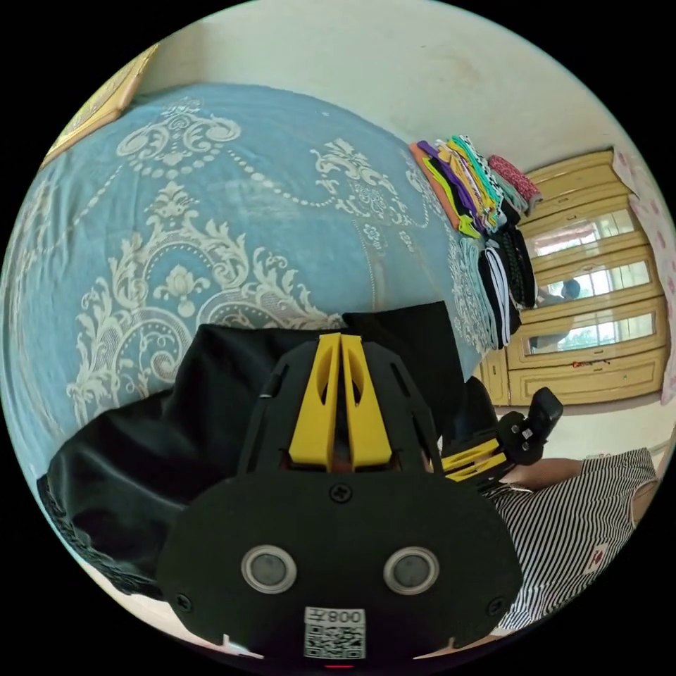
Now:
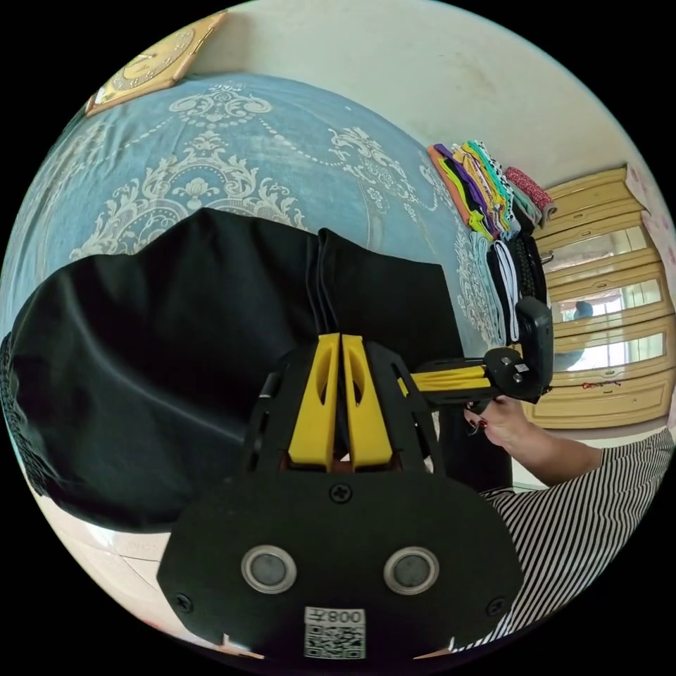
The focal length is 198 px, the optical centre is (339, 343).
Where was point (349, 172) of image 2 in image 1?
[342, 210]
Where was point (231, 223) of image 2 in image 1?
[246, 343]
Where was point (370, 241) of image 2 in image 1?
[375, 297]
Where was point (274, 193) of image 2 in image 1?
[272, 270]
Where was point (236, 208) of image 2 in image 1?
[237, 304]
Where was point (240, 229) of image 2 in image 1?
[257, 347]
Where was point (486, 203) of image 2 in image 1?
[475, 207]
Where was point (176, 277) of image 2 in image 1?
[211, 420]
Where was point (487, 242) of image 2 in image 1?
[477, 248]
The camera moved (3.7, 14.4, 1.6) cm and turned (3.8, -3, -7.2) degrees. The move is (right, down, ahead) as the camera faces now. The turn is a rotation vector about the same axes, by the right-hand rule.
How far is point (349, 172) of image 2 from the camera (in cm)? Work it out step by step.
In image 1: (342, 210)
Lens distortion: too large to triangulate
Depth: about 35.1 cm
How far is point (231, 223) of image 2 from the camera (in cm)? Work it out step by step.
In image 1: (246, 343)
Lens distortion: too large to triangulate
Depth: about 18.9 cm
